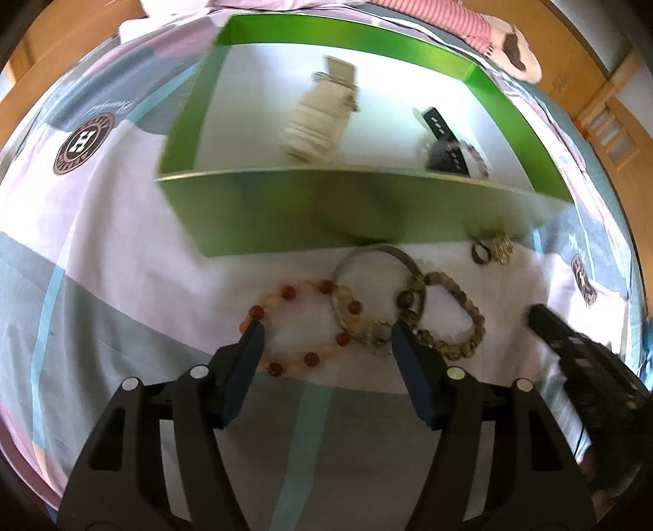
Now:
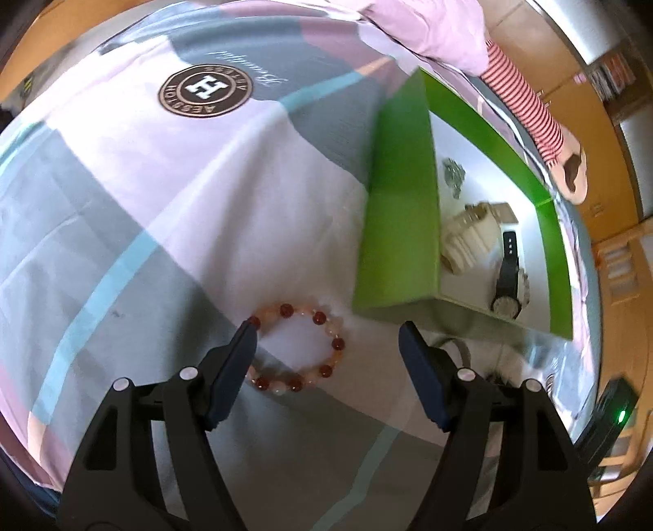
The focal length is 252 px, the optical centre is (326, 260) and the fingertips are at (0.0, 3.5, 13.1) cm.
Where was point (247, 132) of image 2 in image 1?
[101, 156]
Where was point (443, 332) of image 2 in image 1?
[355, 244]
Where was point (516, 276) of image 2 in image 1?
[457, 152]
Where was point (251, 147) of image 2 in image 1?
[103, 166]
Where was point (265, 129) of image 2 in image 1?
[113, 146]
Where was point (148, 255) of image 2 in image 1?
[60, 281]
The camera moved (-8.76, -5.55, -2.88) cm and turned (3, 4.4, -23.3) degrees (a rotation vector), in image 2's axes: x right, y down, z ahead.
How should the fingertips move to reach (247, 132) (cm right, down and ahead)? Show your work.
Same point in image 1: (101, 156)
Lens distortion: too large to triangulate
Depth: about 14.8 cm
Right of the camera: about -5.3 cm
Down from the camera: about -8.6 cm
Offset = (right, down, depth) - fingertips = (-5.3, -8.6, 14.8) - (0.0, 3.5, 13.1) = (-5.3, -12.1, 1.7) cm
Between the fingers? no
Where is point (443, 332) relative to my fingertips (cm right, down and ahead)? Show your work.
Same point in image 1: (355, 244)
Lens distortion: too large to triangulate
Depth: about 17.1 cm
Right of the camera: about 8.9 cm
Down from the camera: about 5.5 cm
Offset = (right, down, depth) - fingertips = (8.9, 5.5, 17.1) - (0.0, 3.5, 13.1) = (8.9, 2.0, 4.0) cm
Between the fingers? no
